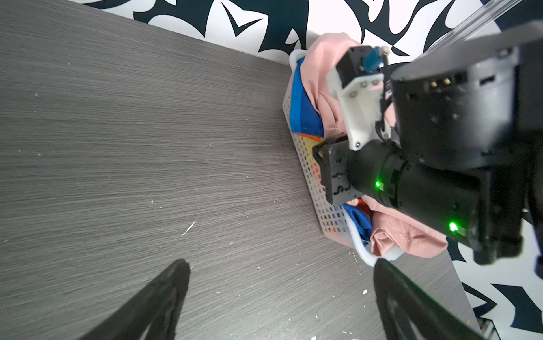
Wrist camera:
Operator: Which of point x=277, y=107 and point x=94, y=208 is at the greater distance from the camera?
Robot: Point x=277, y=107.
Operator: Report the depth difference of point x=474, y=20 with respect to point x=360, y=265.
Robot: 14.7 cm.
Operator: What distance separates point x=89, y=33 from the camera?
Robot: 28.0 cm.
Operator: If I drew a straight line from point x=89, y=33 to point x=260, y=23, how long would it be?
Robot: 29.2 cm.
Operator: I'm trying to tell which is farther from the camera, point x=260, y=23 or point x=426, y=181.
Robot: Point x=260, y=23.
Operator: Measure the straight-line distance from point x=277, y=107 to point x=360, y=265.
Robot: 35.0 cm.
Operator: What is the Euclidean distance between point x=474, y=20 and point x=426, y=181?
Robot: 70.8 cm.
